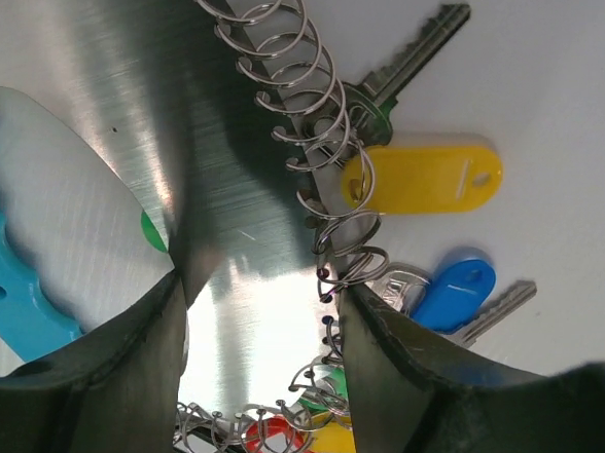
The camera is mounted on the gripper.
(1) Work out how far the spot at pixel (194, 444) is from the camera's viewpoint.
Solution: 18 centimetres
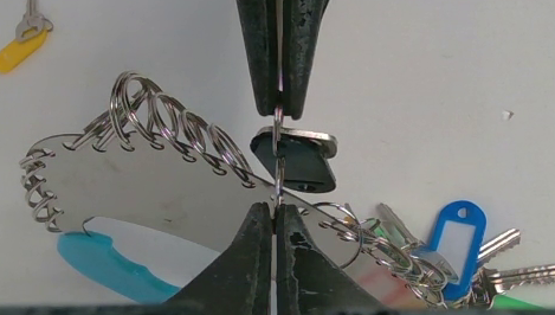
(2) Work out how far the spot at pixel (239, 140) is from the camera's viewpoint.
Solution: 30 centimetres
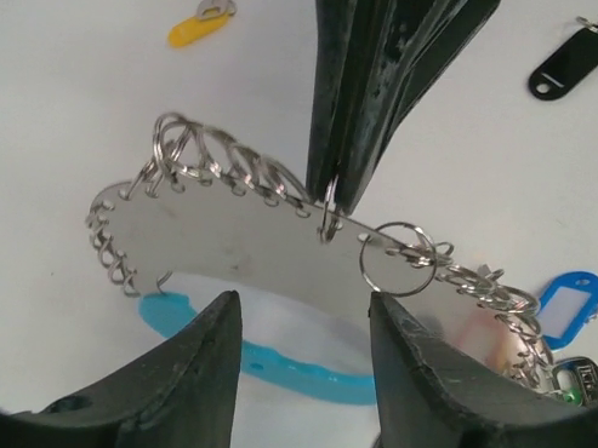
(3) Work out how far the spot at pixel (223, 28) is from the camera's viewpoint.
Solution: 37 centimetres
